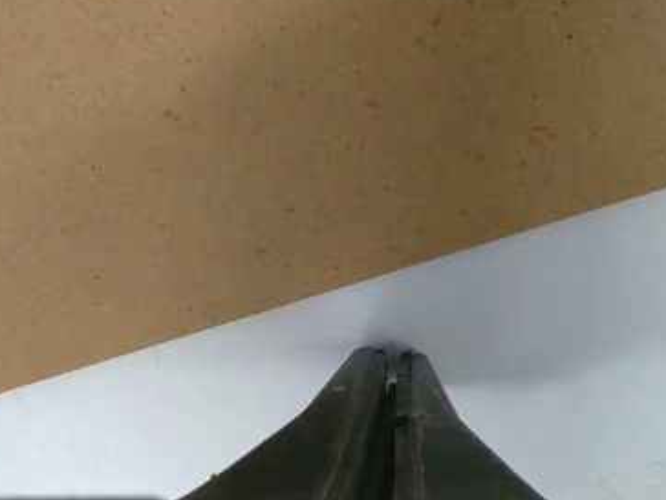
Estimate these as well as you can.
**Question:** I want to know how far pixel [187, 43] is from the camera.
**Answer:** 12.3 cm

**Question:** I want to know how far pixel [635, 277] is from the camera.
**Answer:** 12.7 cm

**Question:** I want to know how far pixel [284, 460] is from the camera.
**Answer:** 9.1 cm

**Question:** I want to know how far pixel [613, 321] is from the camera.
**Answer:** 13.3 cm

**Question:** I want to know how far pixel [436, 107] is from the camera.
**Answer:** 11.8 cm

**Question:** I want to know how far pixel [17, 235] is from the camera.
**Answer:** 15.4 cm

